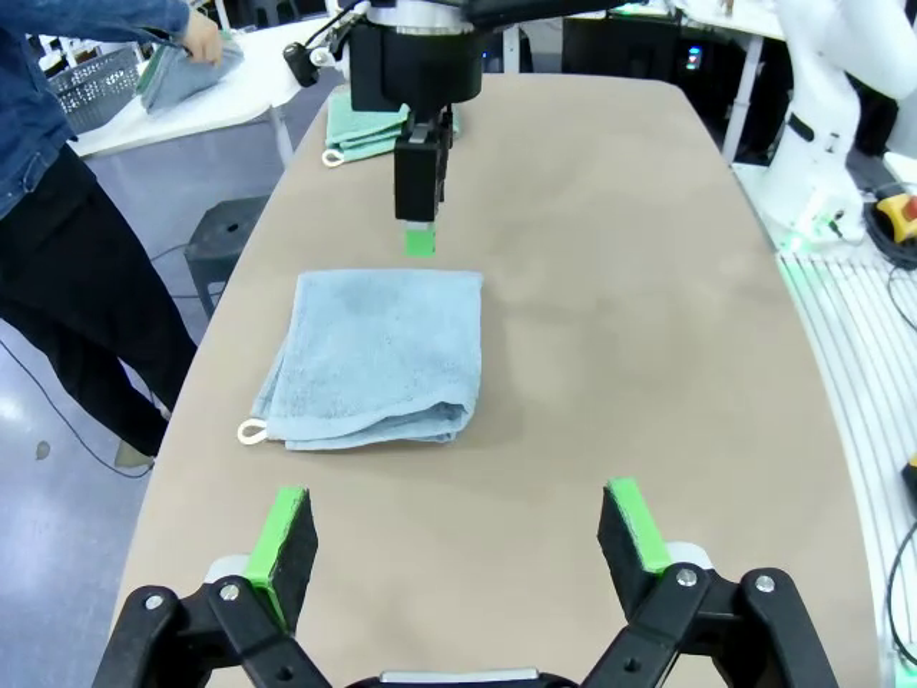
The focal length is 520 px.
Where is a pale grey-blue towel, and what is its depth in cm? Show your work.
Pixel: (376, 357)
Opposite edges: (275, 360), (480, 360)
Apparent size = 480 − 275 = 205 px
Actual size ≈ 18.5 cm
Distance = focal length × actual size ÷ apparent size = 520 × 18.5 ÷ 205 = 46.9 cm
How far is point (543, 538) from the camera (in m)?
0.343
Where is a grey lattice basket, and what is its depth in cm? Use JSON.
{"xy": [102, 79], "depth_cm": 88.3}
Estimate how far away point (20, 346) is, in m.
1.735
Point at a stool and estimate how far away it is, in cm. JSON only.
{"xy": [229, 237], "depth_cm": 132.4}
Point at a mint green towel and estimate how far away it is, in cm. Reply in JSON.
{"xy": [361, 128], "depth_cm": 66.2}
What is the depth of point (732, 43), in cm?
193.8
